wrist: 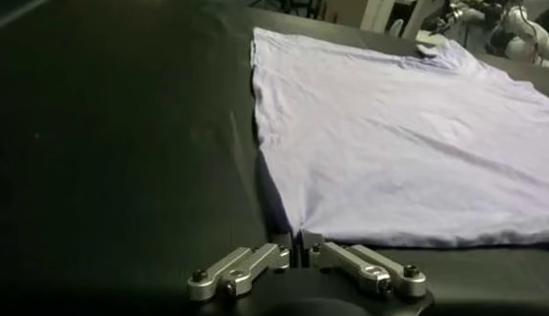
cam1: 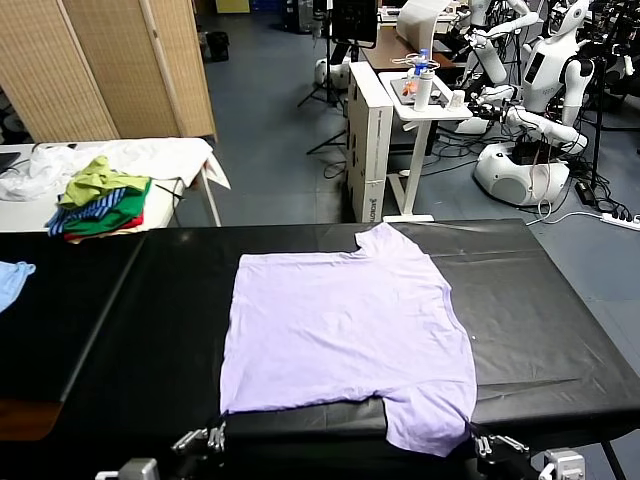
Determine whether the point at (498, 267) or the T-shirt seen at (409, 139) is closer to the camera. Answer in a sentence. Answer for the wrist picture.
The point at (498, 267) is closer.

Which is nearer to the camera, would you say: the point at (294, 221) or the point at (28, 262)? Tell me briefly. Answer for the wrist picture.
Looks like the point at (28, 262).

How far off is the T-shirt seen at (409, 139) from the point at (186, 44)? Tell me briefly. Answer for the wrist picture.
Around 326 mm, point to point.

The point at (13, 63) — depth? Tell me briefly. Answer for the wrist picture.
Depth: 343 mm.

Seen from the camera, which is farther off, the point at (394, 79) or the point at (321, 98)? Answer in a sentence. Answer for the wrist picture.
The point at (394, 79) is more distant.

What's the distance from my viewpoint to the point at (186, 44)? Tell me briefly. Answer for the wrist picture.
Maybe 455 mm.

